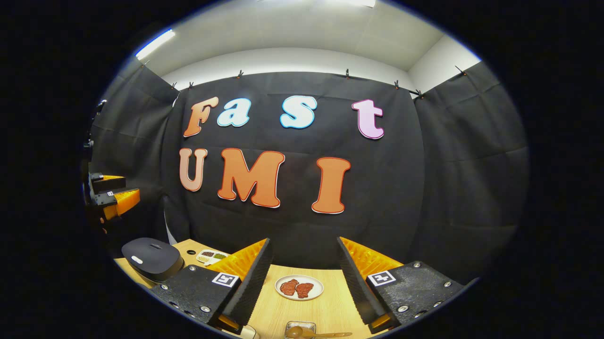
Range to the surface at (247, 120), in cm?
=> 76.5
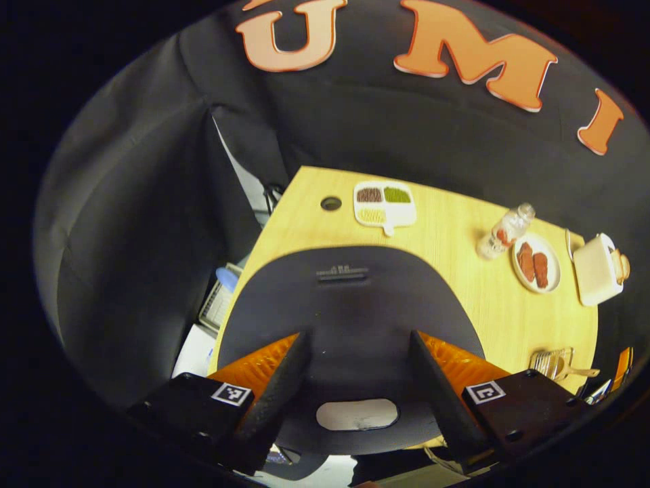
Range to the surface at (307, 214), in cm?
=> 57.1
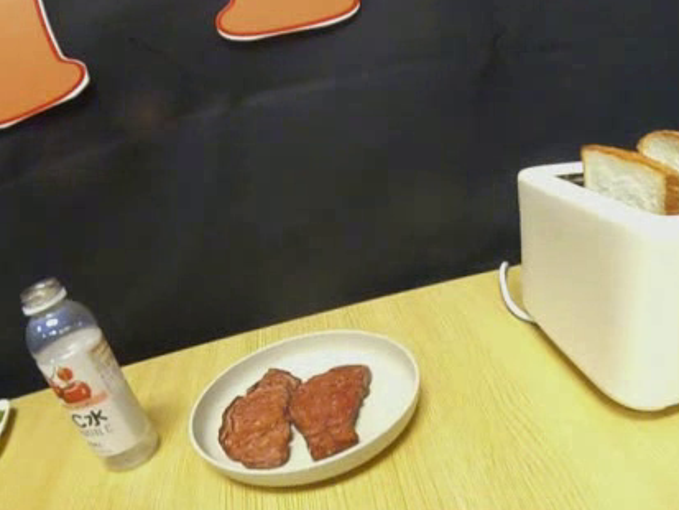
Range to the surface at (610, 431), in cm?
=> 31.0
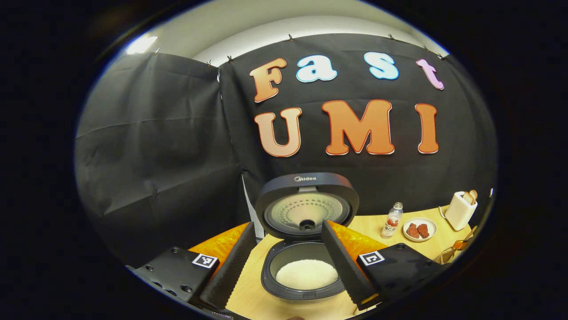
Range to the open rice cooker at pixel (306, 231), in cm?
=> 35.7
